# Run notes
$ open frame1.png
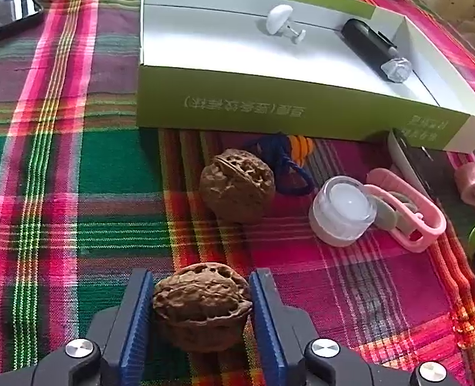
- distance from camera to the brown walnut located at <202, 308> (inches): 4.2
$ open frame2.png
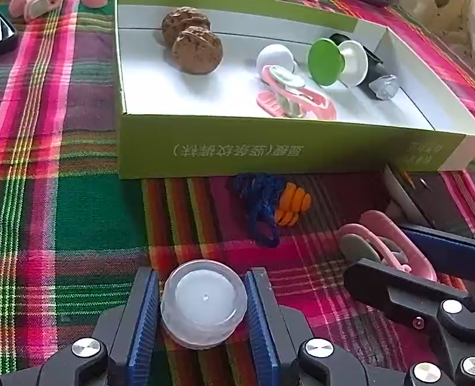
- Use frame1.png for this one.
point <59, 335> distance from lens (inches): 4.2
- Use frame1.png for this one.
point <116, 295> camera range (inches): 4.8
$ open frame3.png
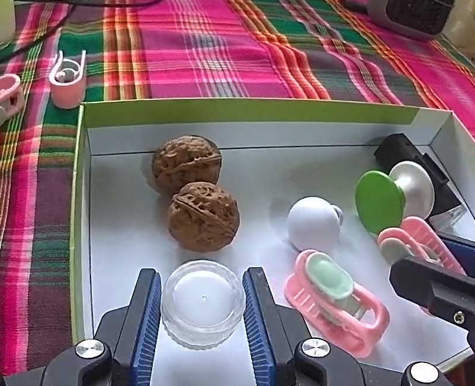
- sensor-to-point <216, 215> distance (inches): 5.7
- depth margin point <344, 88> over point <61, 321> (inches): 5.7
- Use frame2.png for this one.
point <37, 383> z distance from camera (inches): 2.5
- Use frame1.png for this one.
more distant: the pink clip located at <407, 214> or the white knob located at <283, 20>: white knob
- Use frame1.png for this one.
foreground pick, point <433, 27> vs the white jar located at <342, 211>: white jar located at <342, 211>
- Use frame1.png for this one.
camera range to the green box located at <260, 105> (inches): 6.6
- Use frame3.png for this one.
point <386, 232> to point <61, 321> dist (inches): 5.5
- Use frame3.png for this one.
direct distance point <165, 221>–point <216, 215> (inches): 1.2
